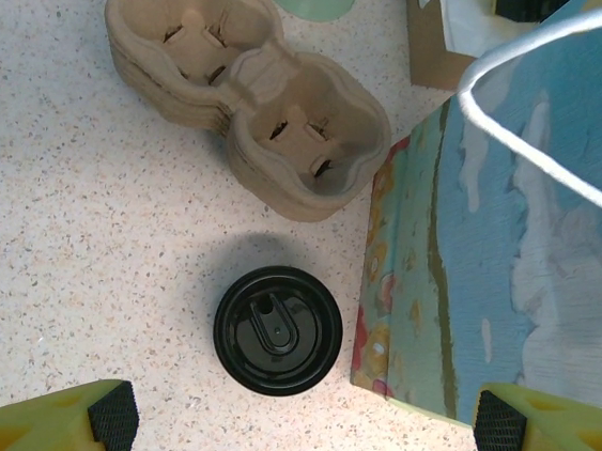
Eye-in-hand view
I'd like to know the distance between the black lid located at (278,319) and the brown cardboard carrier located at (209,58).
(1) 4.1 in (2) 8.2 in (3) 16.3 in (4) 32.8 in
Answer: (2)
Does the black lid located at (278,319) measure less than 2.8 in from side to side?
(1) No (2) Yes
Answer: (1)
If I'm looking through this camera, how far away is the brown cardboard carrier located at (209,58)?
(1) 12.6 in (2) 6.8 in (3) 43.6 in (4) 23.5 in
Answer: (1)
